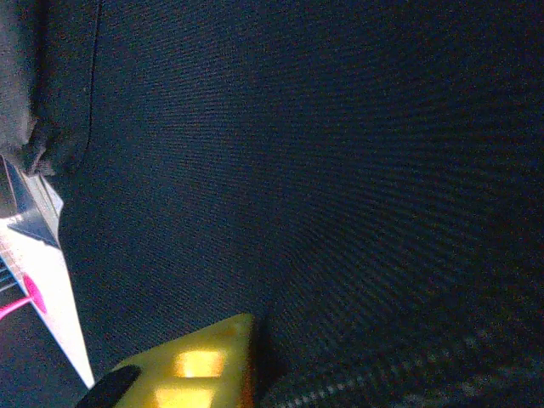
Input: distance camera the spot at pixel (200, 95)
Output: The camera is 0.130 metres from the spot at pixel (200, 95).
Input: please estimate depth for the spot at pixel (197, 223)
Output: Roughly 0.129 metres from the viewpoint.
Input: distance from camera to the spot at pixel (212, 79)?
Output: It's 0.125 metres away.
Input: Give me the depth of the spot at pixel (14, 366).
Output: Approximately 0.619 metres.
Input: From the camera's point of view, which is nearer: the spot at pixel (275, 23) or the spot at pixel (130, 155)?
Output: The nearer one is the spot at pixel (275, 23).
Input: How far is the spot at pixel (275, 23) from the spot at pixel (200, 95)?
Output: That's roughly 0.043 metres.
